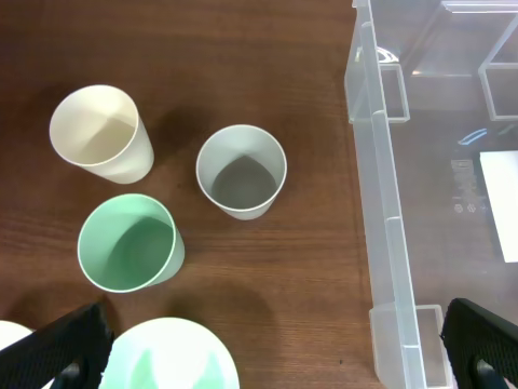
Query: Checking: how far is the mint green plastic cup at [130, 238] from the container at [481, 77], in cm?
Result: 44.8 cm
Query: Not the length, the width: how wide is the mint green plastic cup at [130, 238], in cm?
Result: 9.3 cm
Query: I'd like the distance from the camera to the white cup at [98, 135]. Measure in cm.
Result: 35.3 cm
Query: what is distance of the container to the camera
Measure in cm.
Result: 43.1 cm
